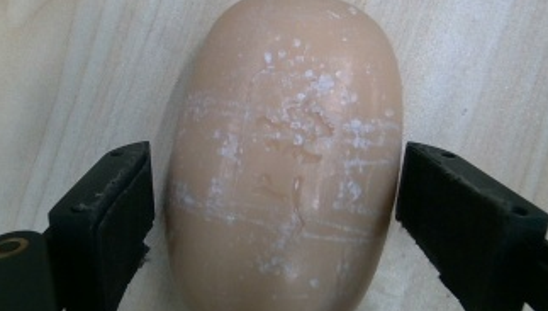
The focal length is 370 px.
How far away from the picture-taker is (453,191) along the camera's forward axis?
78mm

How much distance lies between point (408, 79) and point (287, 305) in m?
0.075

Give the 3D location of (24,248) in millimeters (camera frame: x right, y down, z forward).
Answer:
(-42, 16, 59)

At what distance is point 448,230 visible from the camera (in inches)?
3.15

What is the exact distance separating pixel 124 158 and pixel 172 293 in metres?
0.051

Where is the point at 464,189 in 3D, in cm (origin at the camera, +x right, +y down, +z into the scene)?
(3.7, 0.7, 7.6)

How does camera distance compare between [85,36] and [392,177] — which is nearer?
[392,177]

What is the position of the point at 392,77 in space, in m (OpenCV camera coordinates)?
(0.026, -0.017, 0.082)

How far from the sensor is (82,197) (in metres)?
0.065

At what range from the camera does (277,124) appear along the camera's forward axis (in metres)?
0.086

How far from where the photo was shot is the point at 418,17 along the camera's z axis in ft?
0.377

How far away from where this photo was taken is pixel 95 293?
0.064 metres

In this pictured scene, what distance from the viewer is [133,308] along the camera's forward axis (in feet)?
0.362

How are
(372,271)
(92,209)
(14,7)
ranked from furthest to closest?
(14,7) > (372,271) > (92,209)

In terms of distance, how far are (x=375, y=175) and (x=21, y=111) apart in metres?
0.106

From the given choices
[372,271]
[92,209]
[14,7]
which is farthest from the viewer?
[14,7]

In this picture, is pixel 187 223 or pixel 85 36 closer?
pixel 187 223

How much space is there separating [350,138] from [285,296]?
0.130 feet

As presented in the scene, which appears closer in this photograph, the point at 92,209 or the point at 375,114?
the point at 92,209

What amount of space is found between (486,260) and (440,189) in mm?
17

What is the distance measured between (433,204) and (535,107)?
61 millimetres

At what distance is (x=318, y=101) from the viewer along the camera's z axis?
0.086 m

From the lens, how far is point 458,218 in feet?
0.252
